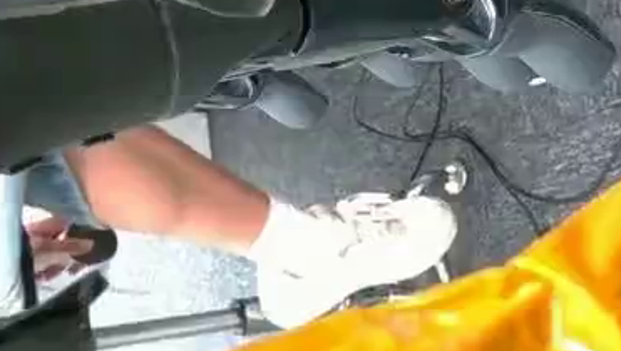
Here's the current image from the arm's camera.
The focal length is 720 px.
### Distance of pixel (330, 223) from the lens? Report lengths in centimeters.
68.3

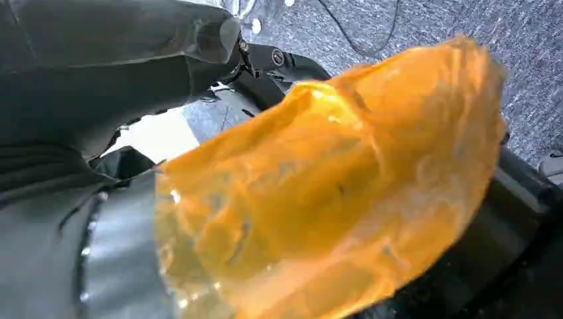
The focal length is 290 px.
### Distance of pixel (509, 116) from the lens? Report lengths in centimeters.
38.2

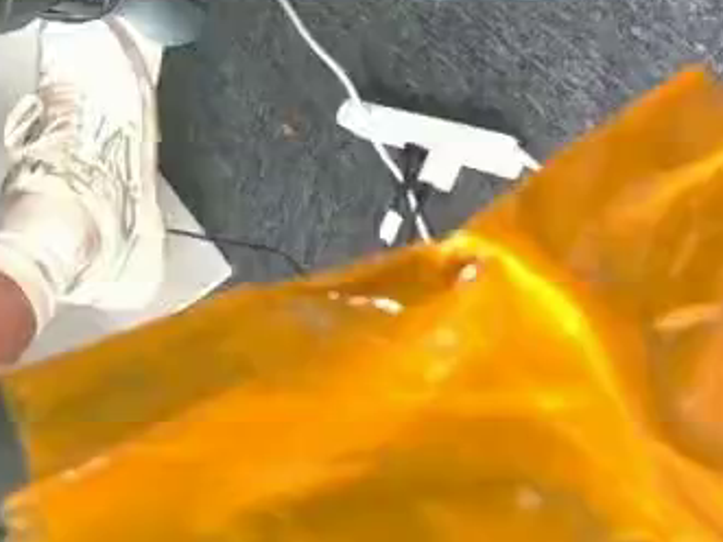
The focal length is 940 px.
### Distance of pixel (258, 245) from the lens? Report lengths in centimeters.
109.7

